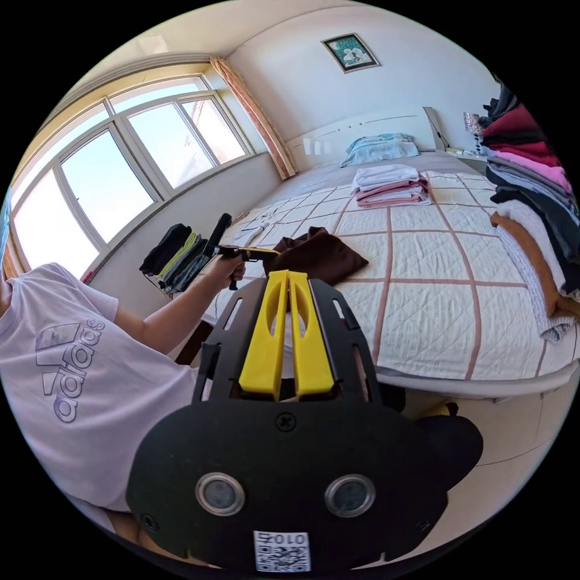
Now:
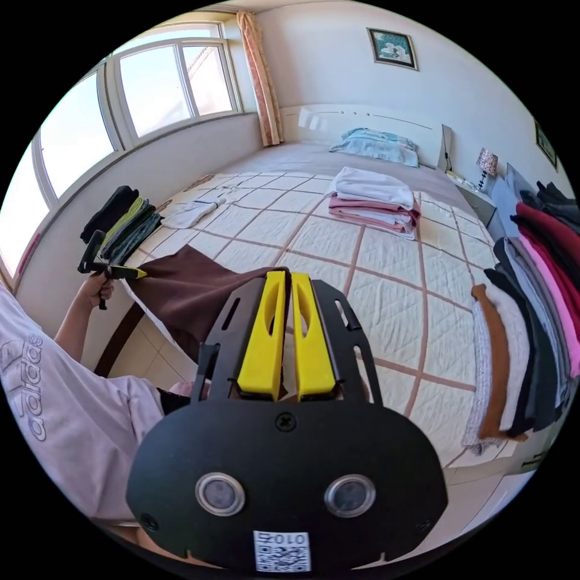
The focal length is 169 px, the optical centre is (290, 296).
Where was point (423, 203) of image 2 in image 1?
[431, 178]
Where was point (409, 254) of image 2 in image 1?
[431, 213]
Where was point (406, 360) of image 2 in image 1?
[457, 275]
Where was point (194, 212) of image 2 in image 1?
[244, 238]
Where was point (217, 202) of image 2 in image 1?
[262, 225]
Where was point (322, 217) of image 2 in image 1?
[354, 211]
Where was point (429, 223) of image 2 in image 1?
[440, 190]
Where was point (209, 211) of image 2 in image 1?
[258, 233]
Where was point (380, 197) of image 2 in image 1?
[392, 179]
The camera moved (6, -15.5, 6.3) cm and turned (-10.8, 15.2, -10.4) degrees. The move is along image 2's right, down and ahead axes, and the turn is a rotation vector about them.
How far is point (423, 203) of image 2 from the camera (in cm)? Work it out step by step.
In image 1: (431, 178)
Lens distortion: too large to triangulate
Depth ≈ 56.0 cm
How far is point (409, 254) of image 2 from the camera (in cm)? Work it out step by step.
In image 1: (431, 213)
Lens distortion: too large to triangulate
Depth ≈ 39.6 cm
